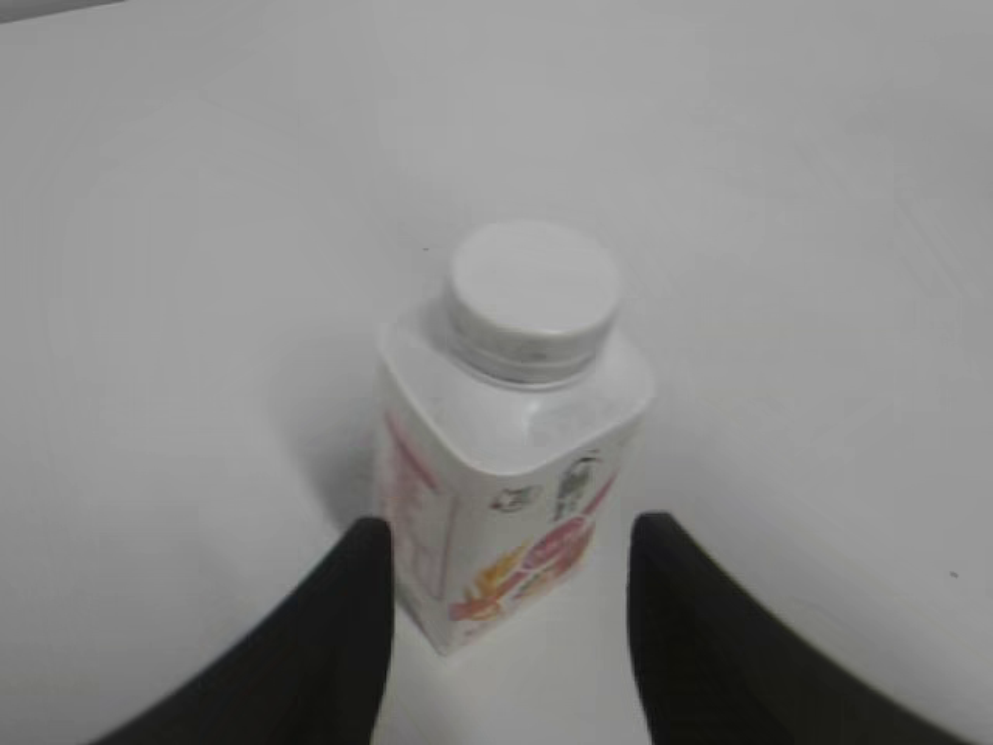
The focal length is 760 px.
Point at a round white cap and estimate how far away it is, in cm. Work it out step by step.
Location: (532, 294)
Endpoints: (447, 302), (618, 302)
Apparent span = 618 - 447 = 171 px
Physical span ≈ 3.6 cm
Distance from the camera = focal length * physical span / apparent span = 760 * 3.6 / 171 = 16.0 cm
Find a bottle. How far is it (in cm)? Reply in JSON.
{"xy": [518, 395], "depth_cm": 16.4}
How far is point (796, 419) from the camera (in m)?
0.311
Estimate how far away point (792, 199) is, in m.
0.413
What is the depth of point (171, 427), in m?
0.272
